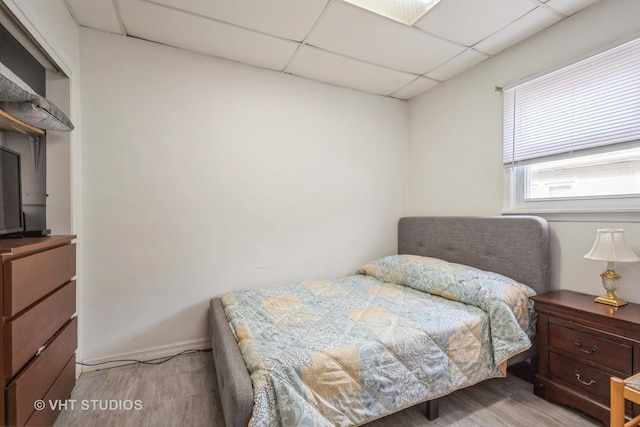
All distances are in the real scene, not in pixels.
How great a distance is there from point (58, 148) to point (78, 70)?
61cm

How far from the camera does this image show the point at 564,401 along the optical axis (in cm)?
162

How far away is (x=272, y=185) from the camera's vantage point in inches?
103

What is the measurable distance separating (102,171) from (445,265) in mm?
2739

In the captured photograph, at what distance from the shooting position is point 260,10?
6.03 ft

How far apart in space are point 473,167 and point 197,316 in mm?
2756

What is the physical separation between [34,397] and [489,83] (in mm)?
3548

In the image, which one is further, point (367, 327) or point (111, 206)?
point (111, 206)

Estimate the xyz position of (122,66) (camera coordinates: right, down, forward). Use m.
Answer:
(-1.50, -1.11, 2.12)

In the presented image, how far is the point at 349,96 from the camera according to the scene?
2992mm

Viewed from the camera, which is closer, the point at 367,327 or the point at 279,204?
the point at 367,327

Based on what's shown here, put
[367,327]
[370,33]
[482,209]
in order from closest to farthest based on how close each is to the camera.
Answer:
1. [367,327]
2. [370,33]
3. [482,209]

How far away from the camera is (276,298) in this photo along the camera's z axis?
83.7 inches

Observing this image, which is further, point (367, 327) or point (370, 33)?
point (370, 33)

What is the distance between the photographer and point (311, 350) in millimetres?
1329

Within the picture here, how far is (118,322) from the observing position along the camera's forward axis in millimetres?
2107

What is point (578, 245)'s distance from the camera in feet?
6.23

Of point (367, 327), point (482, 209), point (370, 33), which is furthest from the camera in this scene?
point (482, 209)

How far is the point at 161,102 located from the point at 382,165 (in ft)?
7.26

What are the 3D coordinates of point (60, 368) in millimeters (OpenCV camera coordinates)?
(-1395, 833, 1504)

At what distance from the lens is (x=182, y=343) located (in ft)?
7.47

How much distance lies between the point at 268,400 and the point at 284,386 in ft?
0.25

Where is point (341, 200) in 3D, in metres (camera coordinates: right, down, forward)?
(0.23, -0.14, 2.94)
